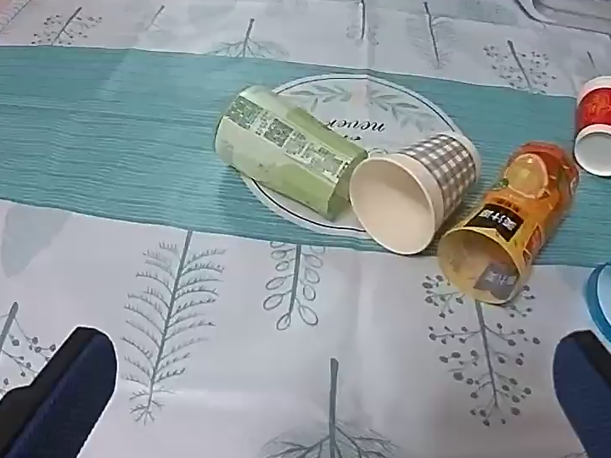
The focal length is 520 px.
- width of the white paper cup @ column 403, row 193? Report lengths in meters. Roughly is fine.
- 0.07 m
